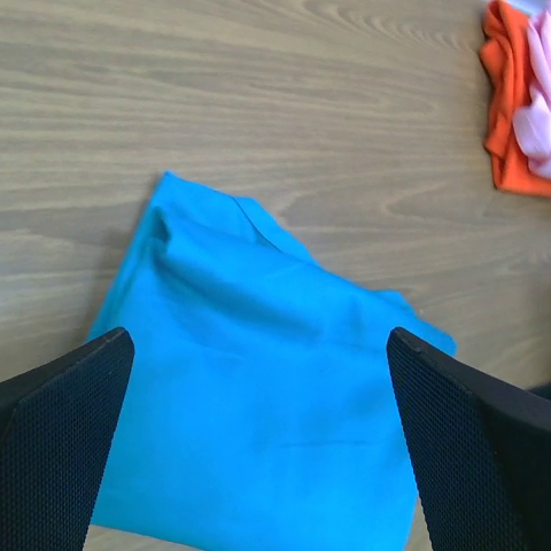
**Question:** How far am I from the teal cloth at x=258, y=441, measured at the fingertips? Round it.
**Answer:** About 15 cm.

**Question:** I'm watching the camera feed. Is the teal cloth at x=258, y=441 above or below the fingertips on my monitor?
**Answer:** Below.

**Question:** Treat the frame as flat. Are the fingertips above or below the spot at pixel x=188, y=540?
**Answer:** Above.

